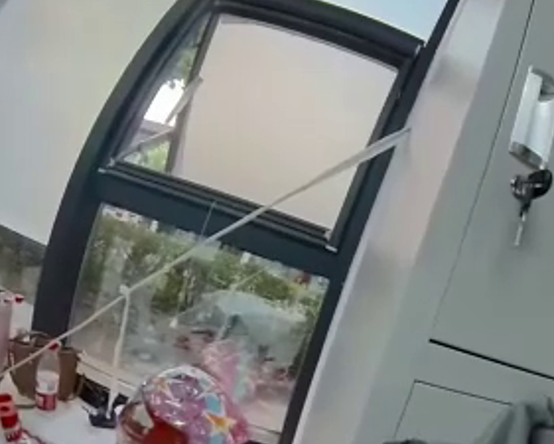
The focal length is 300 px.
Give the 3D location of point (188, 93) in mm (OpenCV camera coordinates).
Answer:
(-351, -485, 1205)

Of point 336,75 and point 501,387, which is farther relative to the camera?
point 336,75

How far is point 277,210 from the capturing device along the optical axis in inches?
38.07

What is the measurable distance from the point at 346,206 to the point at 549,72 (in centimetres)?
71.7

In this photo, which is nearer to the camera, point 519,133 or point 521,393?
point 521,393

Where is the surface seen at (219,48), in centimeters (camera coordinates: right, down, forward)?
(-25.9, -68.5, 122.6)

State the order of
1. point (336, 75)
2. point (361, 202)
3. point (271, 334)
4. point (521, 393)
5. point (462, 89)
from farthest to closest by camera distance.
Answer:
point (336, 75) > point (271, 334) > point (361, 202) > point (462, 89) > point (521, 393)

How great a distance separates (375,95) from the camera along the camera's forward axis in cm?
107.3

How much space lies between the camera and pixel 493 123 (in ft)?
0.65

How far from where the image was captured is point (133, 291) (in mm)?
668

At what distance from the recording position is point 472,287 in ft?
0.58

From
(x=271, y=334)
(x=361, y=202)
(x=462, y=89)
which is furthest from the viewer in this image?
(x=271, y=334)

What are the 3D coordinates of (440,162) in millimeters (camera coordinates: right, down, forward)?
(128, -55, 223)

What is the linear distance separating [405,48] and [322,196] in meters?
0.67

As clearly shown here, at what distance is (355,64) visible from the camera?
1120 millimetres

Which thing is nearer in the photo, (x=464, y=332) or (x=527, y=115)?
(x=464, y=332)

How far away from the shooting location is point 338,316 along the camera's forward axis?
798mm

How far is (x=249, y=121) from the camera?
44.18 inches

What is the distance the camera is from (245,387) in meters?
1.01

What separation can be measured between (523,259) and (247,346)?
1.00m

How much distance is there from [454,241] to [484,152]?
7.9 centimetres

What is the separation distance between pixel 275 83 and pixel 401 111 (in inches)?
18.64

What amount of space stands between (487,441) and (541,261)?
6.13 inches
